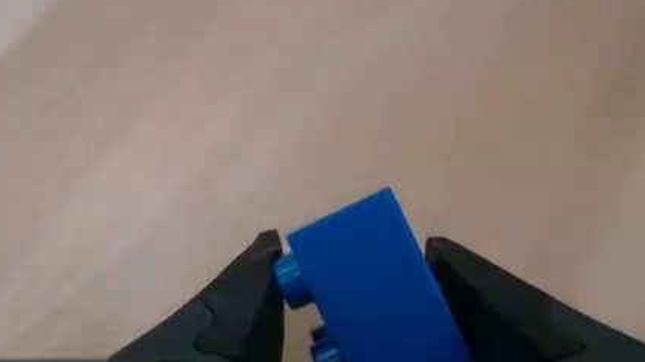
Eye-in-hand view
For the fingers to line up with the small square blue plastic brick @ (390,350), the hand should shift 0.3 centimetres to the right.
